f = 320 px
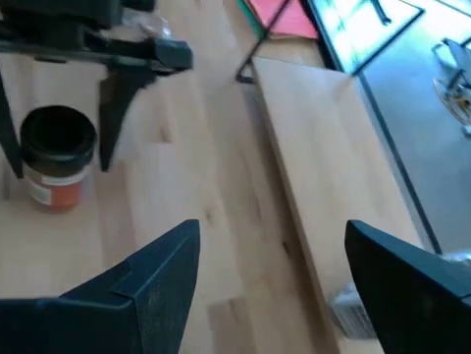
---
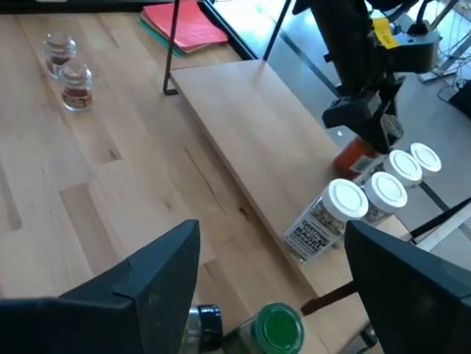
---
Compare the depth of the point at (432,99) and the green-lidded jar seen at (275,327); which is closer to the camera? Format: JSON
{"result": "green-lidded jar seen at (275,327)"}

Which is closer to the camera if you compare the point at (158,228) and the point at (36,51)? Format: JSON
{"result": "point at (158,228)"}

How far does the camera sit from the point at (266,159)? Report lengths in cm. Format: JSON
{"result_cm": 45.6}

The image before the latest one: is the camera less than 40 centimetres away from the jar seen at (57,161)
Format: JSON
{"result": true}

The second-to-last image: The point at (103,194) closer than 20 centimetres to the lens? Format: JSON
{"result": false}

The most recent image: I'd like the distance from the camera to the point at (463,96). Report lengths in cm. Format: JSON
{"result_cm": 262.1}

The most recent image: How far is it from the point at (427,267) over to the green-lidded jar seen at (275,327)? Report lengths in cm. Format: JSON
{"result_cm": 21.6}

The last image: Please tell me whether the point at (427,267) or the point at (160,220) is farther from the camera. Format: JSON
{"result": "point at (160,220)"}

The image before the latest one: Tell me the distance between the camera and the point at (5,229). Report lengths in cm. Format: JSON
{"result_cm": 26.3}

